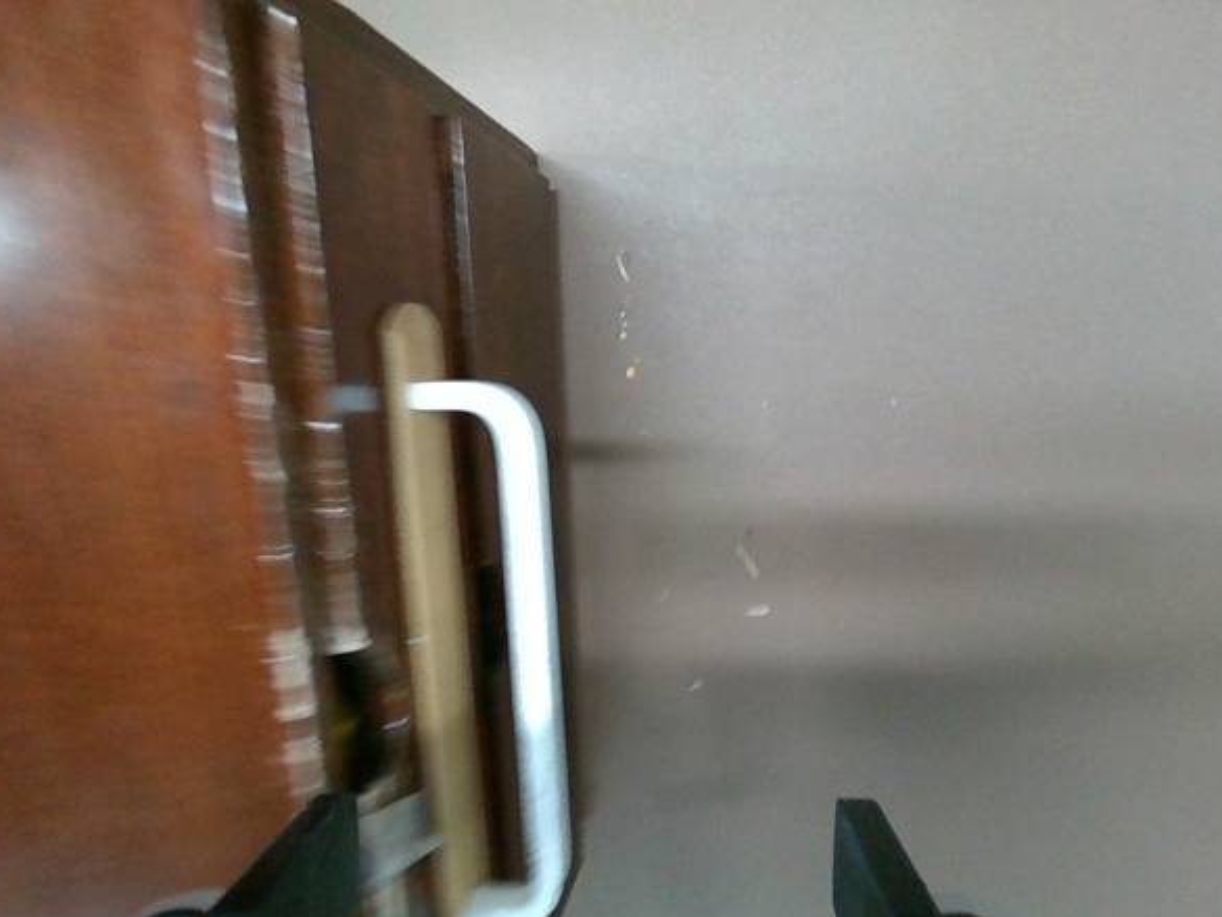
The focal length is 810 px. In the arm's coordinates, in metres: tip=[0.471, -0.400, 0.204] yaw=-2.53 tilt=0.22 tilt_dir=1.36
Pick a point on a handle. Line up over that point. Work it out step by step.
Handle: at (506, 907)
Where the gripper would land: (701, 538)
Gap right in the picture ≈ -0.043 m
Gap up in the picture ≈ -0.072 m
Picture right, in the arm's axes = (cos(yaw), sin(yaw)) = (cos(-2.53), sin(-2.53)) = (-0.819, -0.574)
Picture up, in the arm's axes = (-sin(yaw), cos(yaw)) = (0.574, -0.819)
Move = gap right × picture right + gap up × picture up = -0.043 × (-0.819, -0.574) + (-0.072) × (0.574, -0.819) = (-0.006, 0.084) m
Goal = tip + move = (0.471, -0.400) + (-0.006, 0.084) = (0.465, -0.316) m
Distance to move = √((-0.006)² + 0.084²) = 0.084 m
Lined up before moving (within 0.02 m)? 0.084 ≥ 0.02, so no
